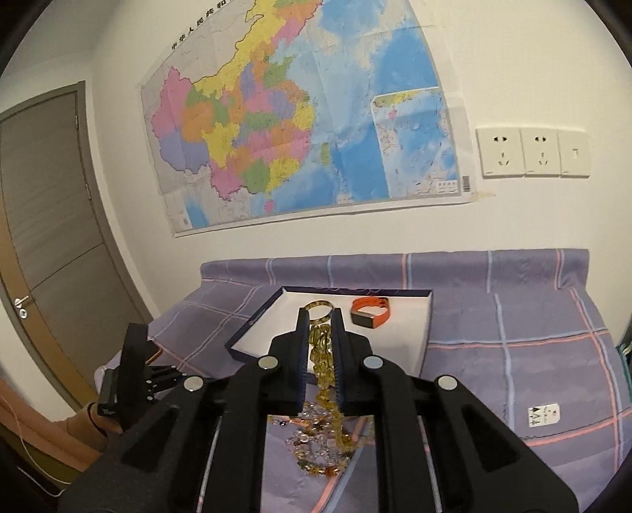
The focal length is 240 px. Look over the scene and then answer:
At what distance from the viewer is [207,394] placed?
0.062 meters

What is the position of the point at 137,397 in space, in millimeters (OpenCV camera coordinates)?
(-209, 166, 184)

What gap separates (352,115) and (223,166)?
1.164 feet

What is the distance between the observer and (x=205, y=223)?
27.58 inches

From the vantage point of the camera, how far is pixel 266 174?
0.522 m

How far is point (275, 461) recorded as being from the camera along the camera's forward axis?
0.192m

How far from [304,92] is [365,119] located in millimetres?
135

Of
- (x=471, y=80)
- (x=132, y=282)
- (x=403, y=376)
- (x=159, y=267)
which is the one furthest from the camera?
(x=132, y=282)

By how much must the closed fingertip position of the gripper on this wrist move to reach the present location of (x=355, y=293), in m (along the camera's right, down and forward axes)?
(0.065, 0.033, 0.295)

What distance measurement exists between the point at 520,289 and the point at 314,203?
1.522 ft

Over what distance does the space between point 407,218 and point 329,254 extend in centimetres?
19.6

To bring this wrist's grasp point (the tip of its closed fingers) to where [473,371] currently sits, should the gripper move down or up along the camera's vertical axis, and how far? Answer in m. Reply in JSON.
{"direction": "down", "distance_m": 0.106}

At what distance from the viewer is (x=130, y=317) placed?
47.37 inches

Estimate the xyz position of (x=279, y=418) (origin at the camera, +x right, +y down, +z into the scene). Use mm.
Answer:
(-48, 204, 248)

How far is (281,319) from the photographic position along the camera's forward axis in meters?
0.442

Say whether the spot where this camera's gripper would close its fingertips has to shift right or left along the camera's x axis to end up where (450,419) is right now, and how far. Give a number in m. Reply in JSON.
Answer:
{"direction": "right", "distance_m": 0.035}

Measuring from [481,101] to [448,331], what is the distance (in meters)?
0.379

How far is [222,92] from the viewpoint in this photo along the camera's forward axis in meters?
0.467

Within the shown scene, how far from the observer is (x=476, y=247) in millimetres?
391

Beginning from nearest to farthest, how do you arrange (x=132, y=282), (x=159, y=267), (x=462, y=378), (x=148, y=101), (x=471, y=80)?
(x=462, y=378) → (x=471, y=80) → (x=148, y=101) → (x=159, y=267) → (x=132, y=282)

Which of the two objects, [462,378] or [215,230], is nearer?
[462,378]

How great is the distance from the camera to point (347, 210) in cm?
47.9

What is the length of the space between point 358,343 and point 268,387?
0.040 metres

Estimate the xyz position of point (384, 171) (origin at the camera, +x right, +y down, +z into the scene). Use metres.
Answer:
(0.120, -0.152, 0.411)

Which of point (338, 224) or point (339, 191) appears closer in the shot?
point (339, 191)

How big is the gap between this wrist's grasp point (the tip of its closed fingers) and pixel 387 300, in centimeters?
28.3

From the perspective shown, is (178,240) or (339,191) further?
(178,240)
